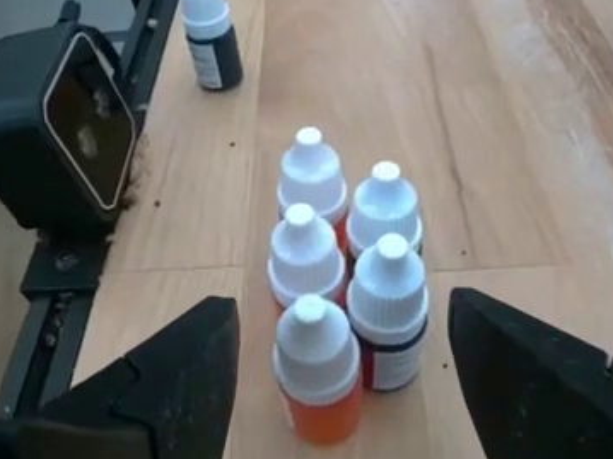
400 mm — is point <251, 236> closer than that to the camera?
Options: Yes | No
Yes
What distance is point <303, 342> from the camera at?
Options: 36 mm | 105 mm | 61 mm
105 mm
Tell me how far it is between point <292, 362> and point <287, 261>.
Options: 5 mm | 10 mm | 40 mm | 20 mm
20 mm
So how far away from us is point <292, 362> in this picture?
Options: 107 mm | 650 mm | 357 mm | 196 mm
107 mm
Point <234, 246> or point <287, 261>, which one's closer?
Options: point <287, 261> | point <234, 246>
point <287, 261>
If I drew a straight line from point <200, 318> to point <303, 342>, how long would it be?
Options: 13 mm | 23 mm
23 mm
For this image, determine the depth of point <105, 220>.
Options: 262 mm | 410 mm | 641 mm | 168 mm
168 mm
